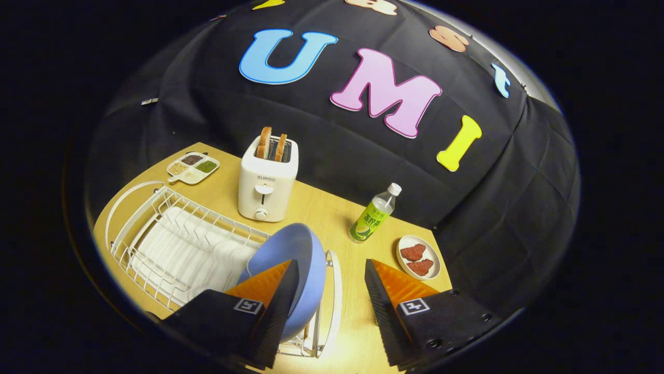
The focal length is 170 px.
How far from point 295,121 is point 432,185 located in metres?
0.655

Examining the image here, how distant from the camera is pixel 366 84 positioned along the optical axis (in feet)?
1.427

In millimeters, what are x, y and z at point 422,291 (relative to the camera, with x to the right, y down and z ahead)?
(53, 69, 78)

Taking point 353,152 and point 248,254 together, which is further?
point 353,152

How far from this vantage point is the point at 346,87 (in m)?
0.443

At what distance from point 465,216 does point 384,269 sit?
3.118 feet

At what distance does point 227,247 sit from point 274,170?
7.87 inches

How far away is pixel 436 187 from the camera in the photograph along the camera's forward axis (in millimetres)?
705

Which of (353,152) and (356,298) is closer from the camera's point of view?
(356,298)

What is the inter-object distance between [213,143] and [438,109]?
2.963ft

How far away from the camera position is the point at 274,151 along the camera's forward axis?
0.365 m

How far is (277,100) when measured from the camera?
457 millimetres

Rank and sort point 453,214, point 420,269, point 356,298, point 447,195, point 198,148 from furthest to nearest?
point 453,214 > point 447,195 > point 198,148 > point 420,269 > point 356,298

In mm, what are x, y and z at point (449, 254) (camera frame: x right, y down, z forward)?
(664, 407, 778)

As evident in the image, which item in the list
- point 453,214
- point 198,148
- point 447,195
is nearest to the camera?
point 198,148

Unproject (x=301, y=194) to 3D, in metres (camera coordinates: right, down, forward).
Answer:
(-0.110, 0.002, 0.526)

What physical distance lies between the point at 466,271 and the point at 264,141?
1.121 meters

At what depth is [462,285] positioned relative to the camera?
2.014 ft

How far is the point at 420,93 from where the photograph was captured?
44.5 cm

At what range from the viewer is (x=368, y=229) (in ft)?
1.327

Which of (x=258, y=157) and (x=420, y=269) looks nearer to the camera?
(x=258, y=157)

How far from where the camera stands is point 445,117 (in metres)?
0.498

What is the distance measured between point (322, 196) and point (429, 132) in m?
0.490
